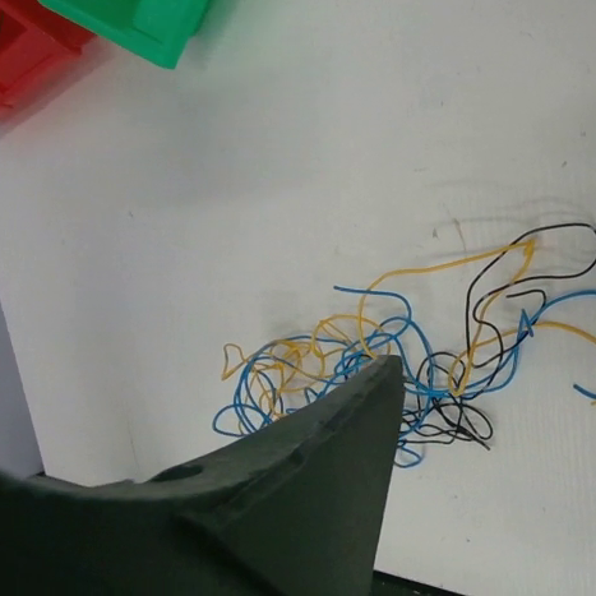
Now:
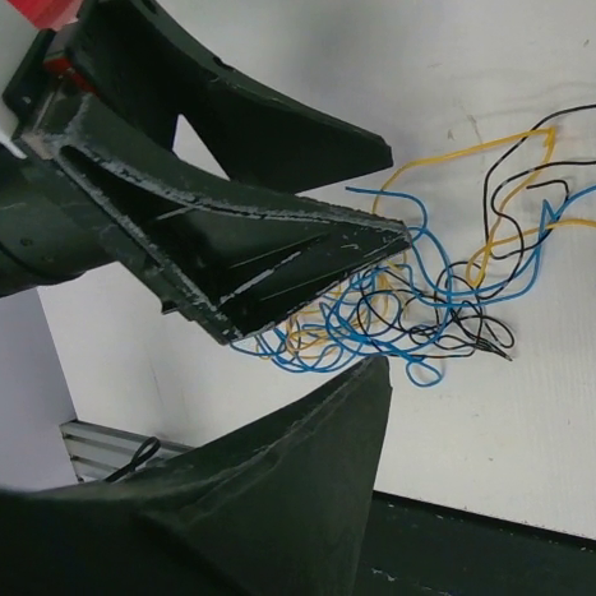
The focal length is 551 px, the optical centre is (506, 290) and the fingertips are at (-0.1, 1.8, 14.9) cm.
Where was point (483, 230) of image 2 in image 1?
[465, 332]
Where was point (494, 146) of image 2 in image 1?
[477, 259]
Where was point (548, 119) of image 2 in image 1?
[527, 234]
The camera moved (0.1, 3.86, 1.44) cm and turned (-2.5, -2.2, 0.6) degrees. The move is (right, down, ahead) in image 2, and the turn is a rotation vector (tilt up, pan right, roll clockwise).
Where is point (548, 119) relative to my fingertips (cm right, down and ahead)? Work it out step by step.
Match in image 1: (527, 234)
Lens distortion: small
With the camera's turn undone = (527, 234) rotated by (2.5, 2.2, -0.6) degrees = (548, 209)
Disparity in y = 209 − 119 = 90 px
Pixels from centre = 209 − 290 = -81 px
Depth = (focal length × move down − pixels from centre × move ahead) / disparity = (551 × 3.86 − (-81) × 1.44) / 90 = (2126.86 − (-116.64)) / 90 = 2243.5 / 90 = 24.9 cm
Right of the camera = (x − centre x) × depth / focal length = (548 − 506) × 24.9 / 551 = 1.9 cm
Down from the camera = (y − centre y) × depth / focal length = (119 − 290) × 24.9 / 551 = -7.7 cm
From the fingertips = (right, down, depth) − fingertips = (1.9, -7.7, 24.9) − (-0.1, 1.8, 14.9) = (2.0, -9.5, 10.0) cm
Between the fingers? no
